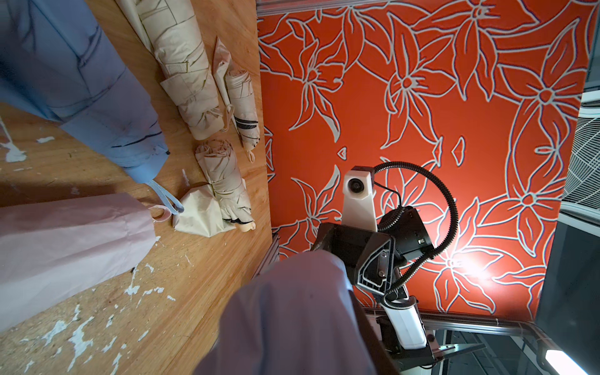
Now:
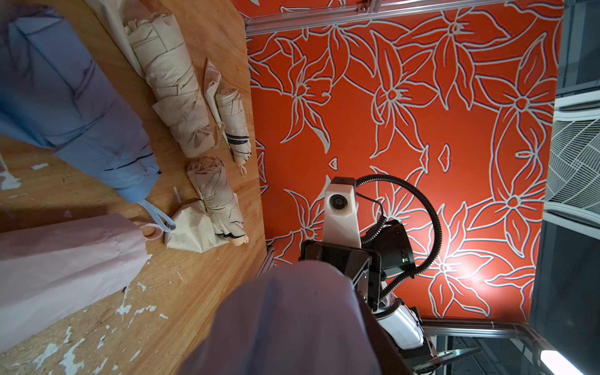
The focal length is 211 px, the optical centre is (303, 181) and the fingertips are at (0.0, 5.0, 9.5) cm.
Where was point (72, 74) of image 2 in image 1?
[76, 39]
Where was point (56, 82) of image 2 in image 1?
[60, 48]
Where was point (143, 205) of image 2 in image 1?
[151, 186]
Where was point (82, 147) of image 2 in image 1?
[88, 120]
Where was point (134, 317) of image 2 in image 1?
[142, 297]
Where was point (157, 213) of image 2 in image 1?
[165, 195]
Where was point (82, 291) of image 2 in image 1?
[90, 270]
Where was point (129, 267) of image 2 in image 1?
[137, 248]
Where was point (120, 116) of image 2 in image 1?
[128, 90]
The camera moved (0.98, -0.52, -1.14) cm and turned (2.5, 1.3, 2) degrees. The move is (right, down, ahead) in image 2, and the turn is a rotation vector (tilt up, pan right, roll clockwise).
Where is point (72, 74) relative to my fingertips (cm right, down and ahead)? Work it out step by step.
Same point in image 1: (76, 39)
Lens distortion: small
With the camera's turn undone = (76, 39) rotated by (-2.5, -1.3, -2) degrees = (67, 57)
Disparity in y = 57 - 74 = -17 px
Pixels from centre = 57 - 181 = -124 px
Depth = (focal length * move down - pixels from centre * move ahead) / disparity = (211 * (-0.52) - (-124) * (-1.14)) / (-17) = (-109.72 - 141.36) / (-17) = -251.08 / (-17) = 14.8 cm
Right of the camera: about -16.3 cm
Down from the camera: about -7.1 cm
From the fingertips = (right, down, depth) - fingertips = (-16.3, -7.1, 14.8) - (0.0, 5.0, 9.5) = (-16.3, -12.1, 5.3) cm
Is that point where the fingertips would close? no
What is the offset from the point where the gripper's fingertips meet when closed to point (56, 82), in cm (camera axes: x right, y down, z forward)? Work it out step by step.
Same point in image 1: (60, 48)
Lens distortion: small
With the camera's turn undone = (60, 48) rotated by (-2.5, -1.3, -2) degrees = (51, 66)
Disparity in y = 66 - 82 = -16 px
Pixels from centre = 66 - 181 = -115 px
Depth = (focal length * move down - pixels from centre * move ahead) / disparity = (211 * (-0.52) - (-115) * (-1.14)) / (-16) = (-109.72 - 131.1) / (-16) = -240.82 / (-16) = 15.1 cm
Right of the camera: about -17.8 cm
Down from the camera: about -6.6 cm
From the fingertips = (right, down, depth) - fingertips = (-17.8, -6.6, 15.1) - (0.0, 5.0, 9.5) = (-17.8, -11.6, 5.6) cm
Is that point where the fingertips would close? no
